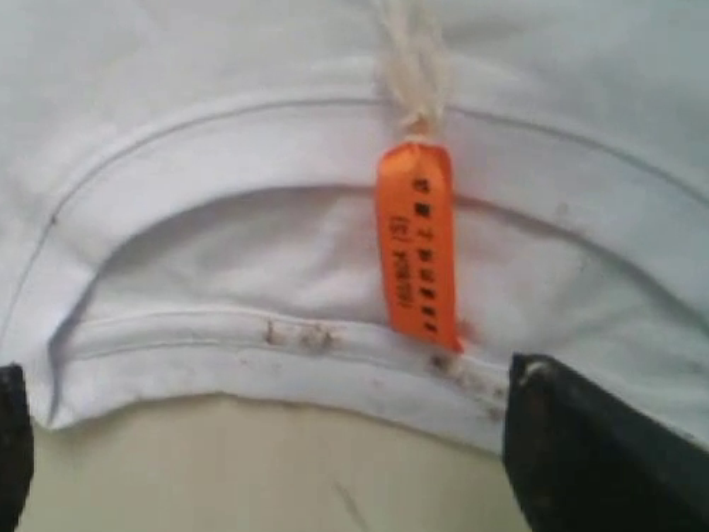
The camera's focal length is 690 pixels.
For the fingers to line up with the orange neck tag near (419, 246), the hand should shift 3 cm to the right.
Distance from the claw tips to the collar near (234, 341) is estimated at 5 cm.
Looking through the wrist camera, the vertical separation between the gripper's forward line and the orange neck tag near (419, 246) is 2 cm up.
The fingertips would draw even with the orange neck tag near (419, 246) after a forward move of 2 cm.
